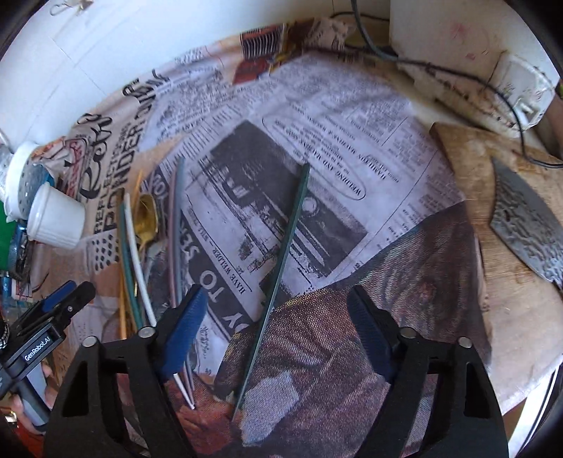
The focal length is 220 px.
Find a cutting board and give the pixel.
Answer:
(510, 299)

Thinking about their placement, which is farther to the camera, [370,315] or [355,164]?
[355,164]

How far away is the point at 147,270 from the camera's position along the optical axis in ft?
0.622

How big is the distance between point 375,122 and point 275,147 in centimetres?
10.4

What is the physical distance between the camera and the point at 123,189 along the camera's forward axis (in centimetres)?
23.5

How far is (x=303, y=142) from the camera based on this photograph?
0.615ft

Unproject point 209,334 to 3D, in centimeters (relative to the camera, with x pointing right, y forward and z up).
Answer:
(-5.4, 15.9, -8.3)

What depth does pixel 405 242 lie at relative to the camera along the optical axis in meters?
0.146

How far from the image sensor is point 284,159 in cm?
18.8

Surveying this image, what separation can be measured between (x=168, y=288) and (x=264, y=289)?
0.093 meters

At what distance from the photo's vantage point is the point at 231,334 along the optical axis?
15.6 centimetres

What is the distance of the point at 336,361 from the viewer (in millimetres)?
134

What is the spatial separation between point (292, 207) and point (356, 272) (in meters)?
0.071

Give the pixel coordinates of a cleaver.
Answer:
(524, 226)

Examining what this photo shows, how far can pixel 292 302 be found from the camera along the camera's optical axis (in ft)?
0.503

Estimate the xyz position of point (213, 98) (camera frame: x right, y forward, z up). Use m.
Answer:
(-0.083, 0.244, 0.181)

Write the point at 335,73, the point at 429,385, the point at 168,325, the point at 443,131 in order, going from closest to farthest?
the point at 168,325, the point at 429,385, the point at 443,131, the point at 335,73

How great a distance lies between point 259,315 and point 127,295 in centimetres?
14.1

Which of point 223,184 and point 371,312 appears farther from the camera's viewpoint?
point 223,184
